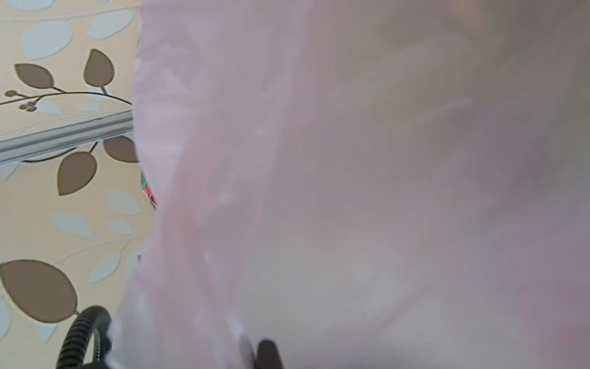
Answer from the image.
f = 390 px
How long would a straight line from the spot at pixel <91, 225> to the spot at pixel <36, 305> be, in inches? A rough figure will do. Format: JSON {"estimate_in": 6}
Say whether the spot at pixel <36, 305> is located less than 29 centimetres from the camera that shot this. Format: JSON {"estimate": false}
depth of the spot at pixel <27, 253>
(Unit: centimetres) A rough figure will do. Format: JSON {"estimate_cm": 68}
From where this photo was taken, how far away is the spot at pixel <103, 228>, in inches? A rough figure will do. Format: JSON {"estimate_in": 29}
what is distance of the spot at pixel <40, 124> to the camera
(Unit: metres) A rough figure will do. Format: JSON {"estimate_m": 0.69}
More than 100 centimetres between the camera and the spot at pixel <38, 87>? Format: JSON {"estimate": false}
